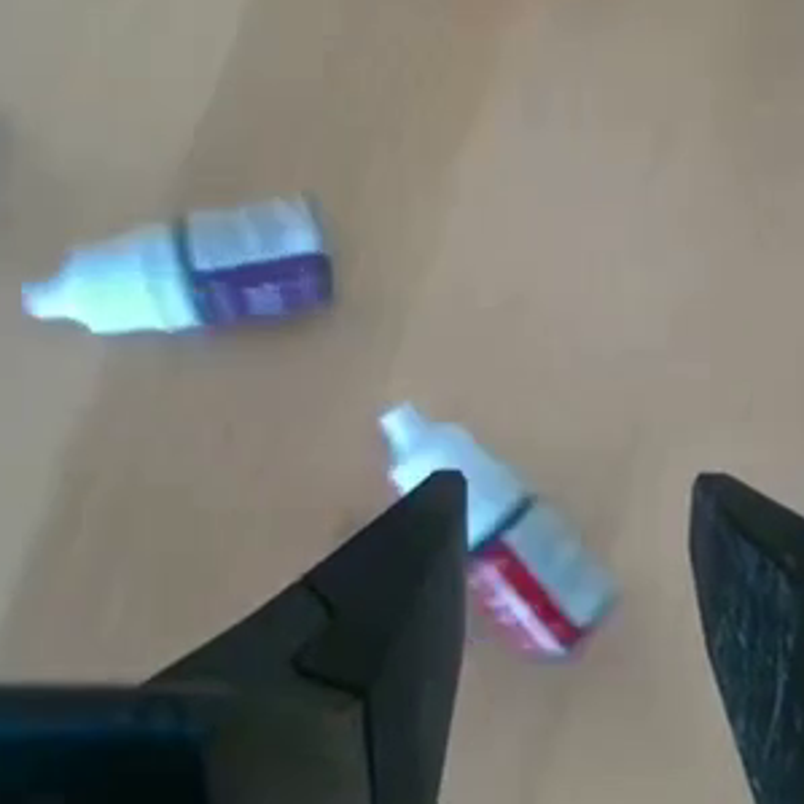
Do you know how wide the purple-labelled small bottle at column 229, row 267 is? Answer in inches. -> 0.7 in
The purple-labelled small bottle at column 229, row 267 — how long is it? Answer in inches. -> 1.9 in
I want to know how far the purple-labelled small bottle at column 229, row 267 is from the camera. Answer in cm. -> 13.7 cm
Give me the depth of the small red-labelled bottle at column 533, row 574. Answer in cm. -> 13.9 cm
